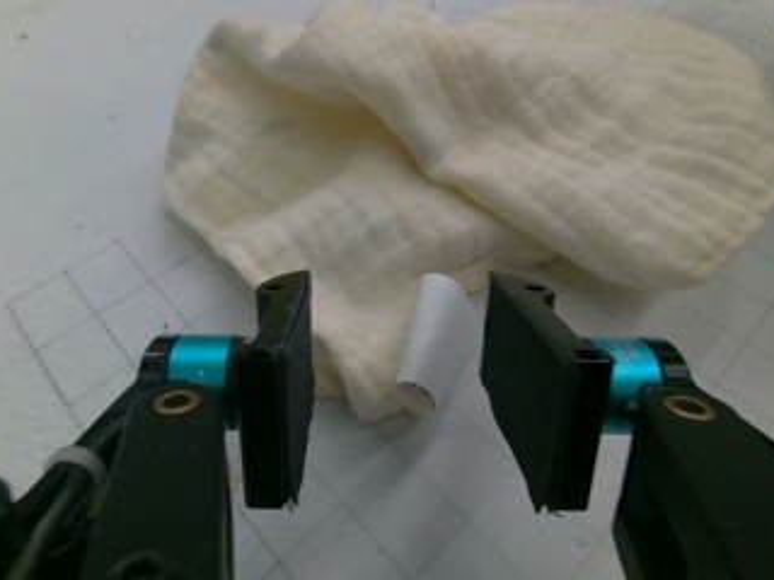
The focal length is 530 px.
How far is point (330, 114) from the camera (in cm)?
16.8
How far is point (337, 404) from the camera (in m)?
0.15
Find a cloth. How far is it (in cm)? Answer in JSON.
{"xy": [402, 146], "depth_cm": 15.8}
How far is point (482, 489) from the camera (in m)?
0.13
